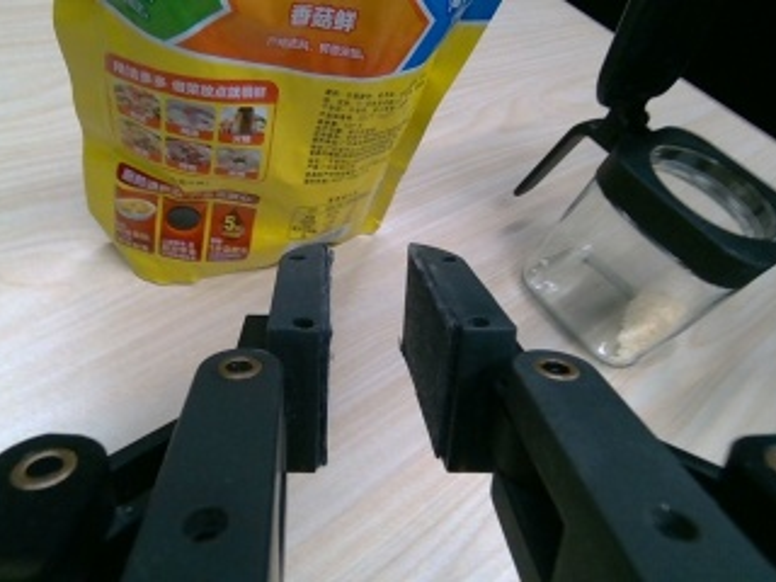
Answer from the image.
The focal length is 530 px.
Question: Say which is nearer to the lens: the packet or the jar.
Answer: The packet.

Question: What does the jar measure across?
Answer: Roughly 71 mm.

Question: how long the jar is?
Answer: Roughly 103 mm.

Question: how far the jar at <677, 226> from the packet at <255, 103>
Answer: Roughly 165 mm.

